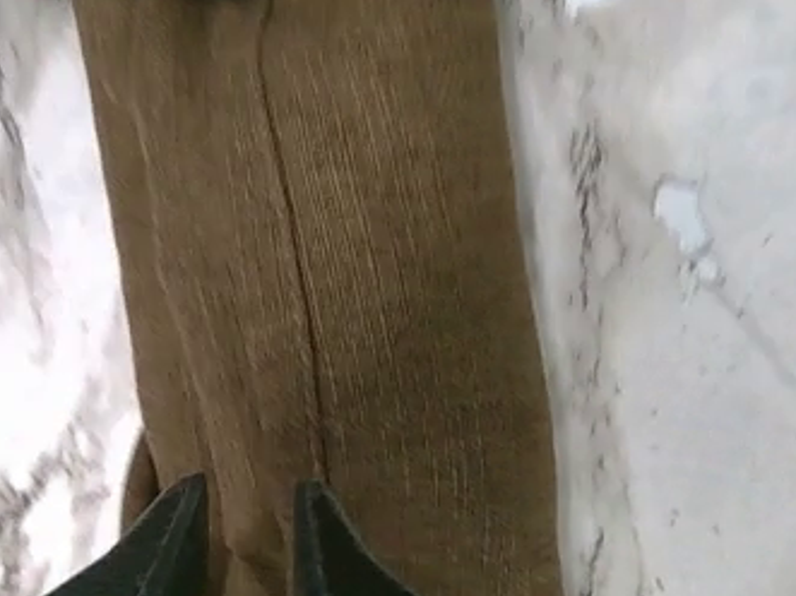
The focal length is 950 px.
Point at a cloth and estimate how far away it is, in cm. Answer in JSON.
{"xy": [301, 133], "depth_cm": 16.8}
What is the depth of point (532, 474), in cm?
17.6
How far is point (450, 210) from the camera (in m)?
0.17
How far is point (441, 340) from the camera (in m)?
0.17
